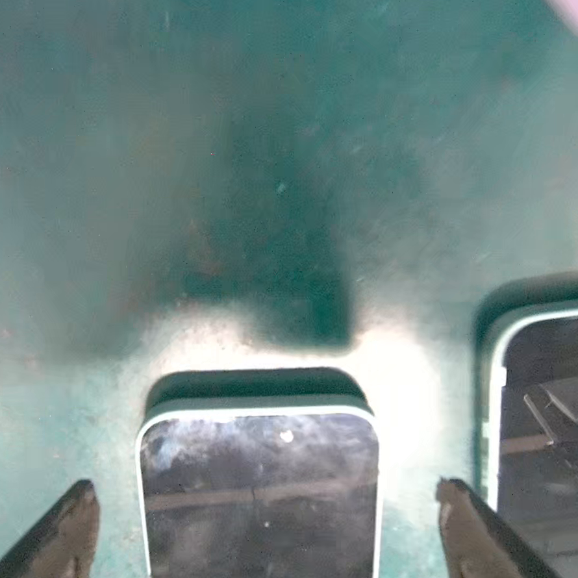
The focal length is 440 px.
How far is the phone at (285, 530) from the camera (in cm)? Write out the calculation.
Physical span ≈ 7.2 cm
Opposite edges: (144, 533), (379, 529)
Span in pixels = √((379 − 144)² + (533 − 529)²) = 235 px
Distance from the camera = focal length × physical span ÷ span in pixels = 440 × 7.2 ÷ 235 = 13.5 cm
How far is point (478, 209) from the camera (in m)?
0.12
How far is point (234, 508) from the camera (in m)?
0.13
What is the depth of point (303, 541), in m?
0.14
